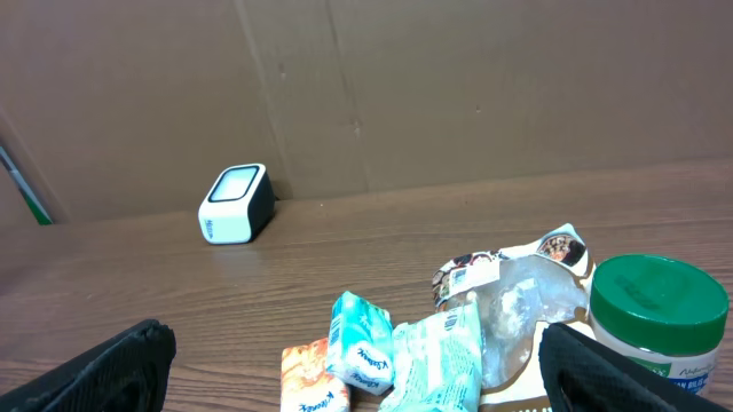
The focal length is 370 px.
**Question:** How far should you strafe to line up with the green-lidded jar in inches? No need to be exact.
**Answer:** right 7 inches

**Question:** How far is the packet at (360,337) from the end of the gripper fingers in inches? No need to be exact.
**Answer:** 8 inches

**Question:** How far must I push the gripper forward so the fingertips line up with the green-lidded jar in inches? No need to be exact.
**Answer:** 4 inches

